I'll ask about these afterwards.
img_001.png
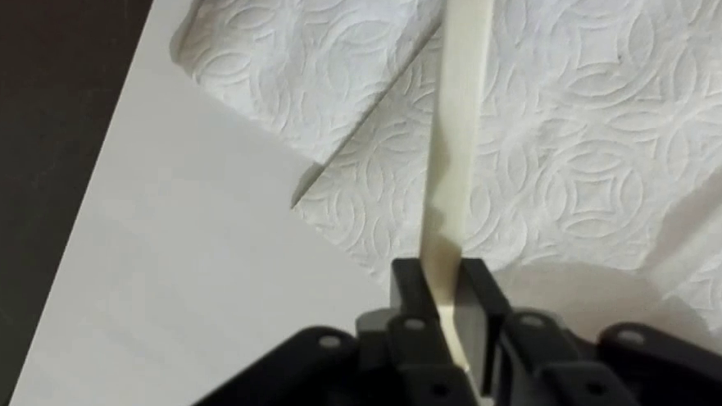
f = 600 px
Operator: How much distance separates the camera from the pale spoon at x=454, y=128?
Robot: 15.3 centimeters
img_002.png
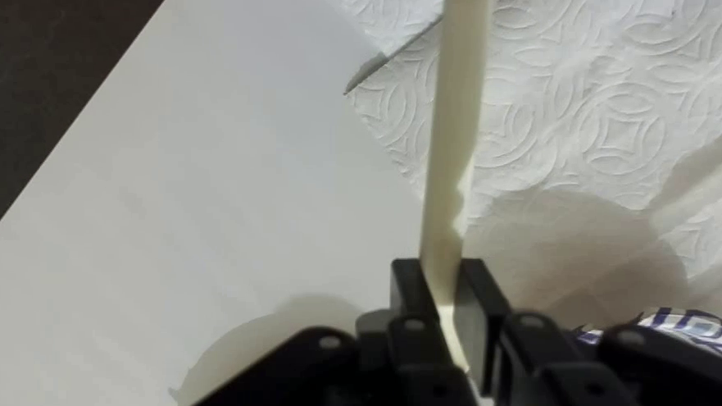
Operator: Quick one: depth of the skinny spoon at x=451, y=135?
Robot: 15.3 centimeters
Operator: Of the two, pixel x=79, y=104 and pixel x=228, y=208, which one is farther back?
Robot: pixel x=79, y=104
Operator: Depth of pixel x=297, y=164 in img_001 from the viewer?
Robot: 33.9 centimeters
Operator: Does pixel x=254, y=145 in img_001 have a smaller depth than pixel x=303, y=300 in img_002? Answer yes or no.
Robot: yes
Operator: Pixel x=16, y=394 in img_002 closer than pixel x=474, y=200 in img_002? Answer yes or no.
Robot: no
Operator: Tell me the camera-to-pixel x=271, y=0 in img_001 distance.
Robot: 31.1 centimeters
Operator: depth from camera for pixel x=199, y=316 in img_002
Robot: 41.7 centimeters
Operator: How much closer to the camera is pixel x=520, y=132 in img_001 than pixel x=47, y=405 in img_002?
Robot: 14.7 centimeters
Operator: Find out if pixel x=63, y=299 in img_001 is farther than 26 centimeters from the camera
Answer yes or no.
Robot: yes
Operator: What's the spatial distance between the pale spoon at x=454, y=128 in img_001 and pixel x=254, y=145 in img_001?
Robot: 20.6 centimeters
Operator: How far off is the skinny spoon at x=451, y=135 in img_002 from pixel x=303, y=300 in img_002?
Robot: 27.2 centimeters
